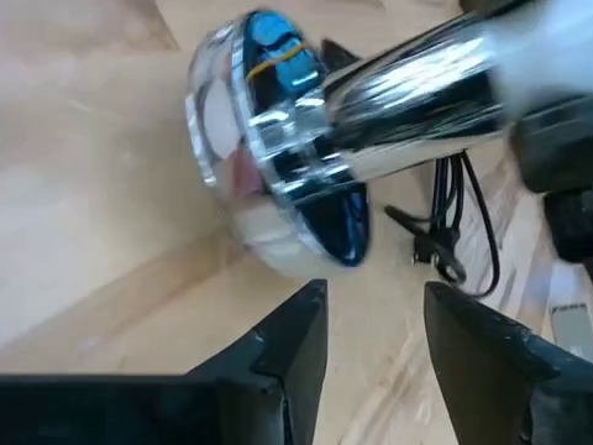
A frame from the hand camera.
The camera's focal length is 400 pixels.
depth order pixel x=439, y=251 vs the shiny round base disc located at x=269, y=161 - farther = pixel x=439, y=251
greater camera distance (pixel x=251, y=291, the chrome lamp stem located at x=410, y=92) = pixel x=251, y=291
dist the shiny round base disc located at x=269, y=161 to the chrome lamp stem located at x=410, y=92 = 0.043 meters
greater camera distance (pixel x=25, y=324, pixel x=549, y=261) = pixel x=549, y=261
